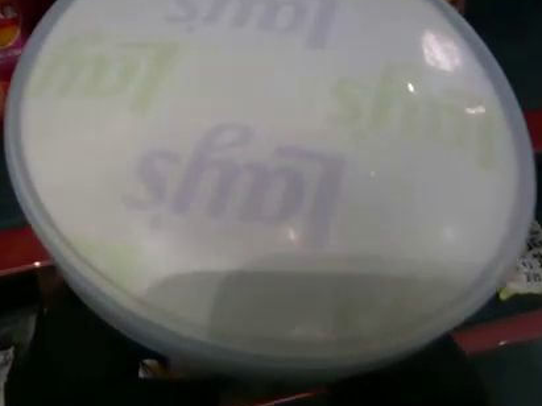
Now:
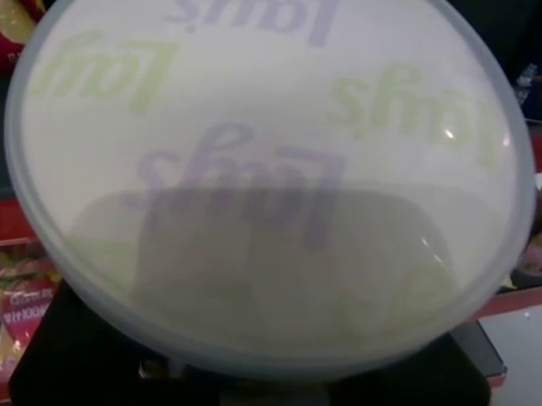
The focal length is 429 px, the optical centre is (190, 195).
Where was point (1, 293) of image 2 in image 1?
hidden
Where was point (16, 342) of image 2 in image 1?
hidden
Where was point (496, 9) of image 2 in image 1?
[493, 11]
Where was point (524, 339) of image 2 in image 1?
out of view
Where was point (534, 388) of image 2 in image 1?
out of view
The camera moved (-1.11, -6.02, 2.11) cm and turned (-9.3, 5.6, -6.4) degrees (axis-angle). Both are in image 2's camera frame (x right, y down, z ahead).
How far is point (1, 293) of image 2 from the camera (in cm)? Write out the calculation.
Same point in image 1: hidden, so can't triangulate
Estimated depth ≈ 69.8 cm
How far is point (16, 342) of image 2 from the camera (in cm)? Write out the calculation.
Same point in image 1: hidden, so can't triangulate
Estimated depth ≈ 66.7 cm
